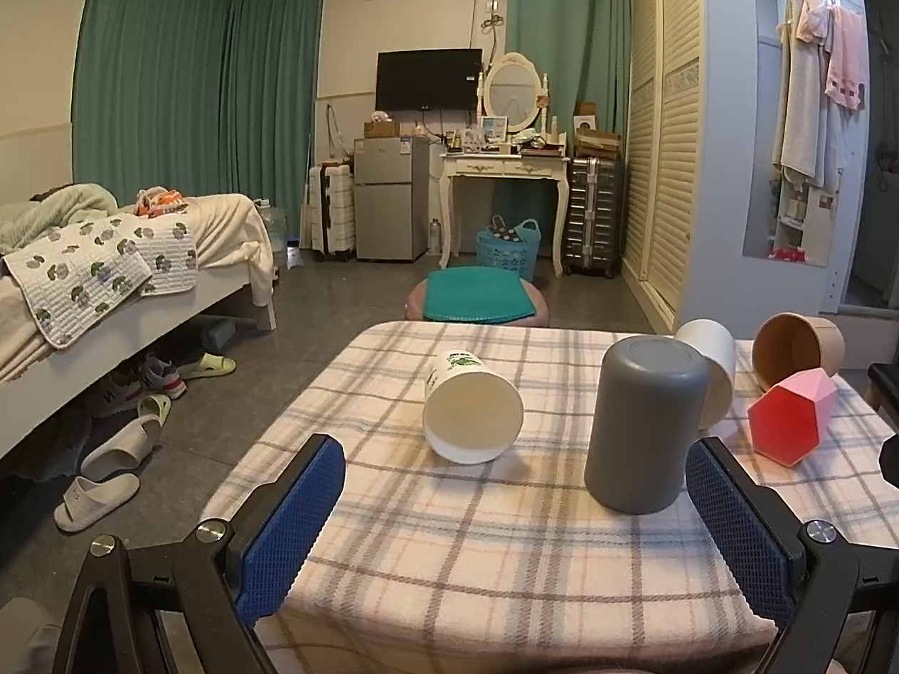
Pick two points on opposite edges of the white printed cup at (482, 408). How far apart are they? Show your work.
Actual size ≈ 7.0 cm
Edge pixels: (423, 404), (524, 411)
Size in the image = √((524 - 423)² + (411 - 404)²) = 101 px
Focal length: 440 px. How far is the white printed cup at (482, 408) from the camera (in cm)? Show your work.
Depth = focal length × actual size / size in the image = 440 × 7.0 / 101 = 30.5 cm
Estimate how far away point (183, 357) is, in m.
1.300
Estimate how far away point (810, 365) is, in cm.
40.4
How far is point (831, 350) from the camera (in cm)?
35.3
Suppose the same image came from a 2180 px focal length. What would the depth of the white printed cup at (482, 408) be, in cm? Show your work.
Depth = focal length × actual size / size in the image = 2180 × 7.0 / 101 = 151.1 cm
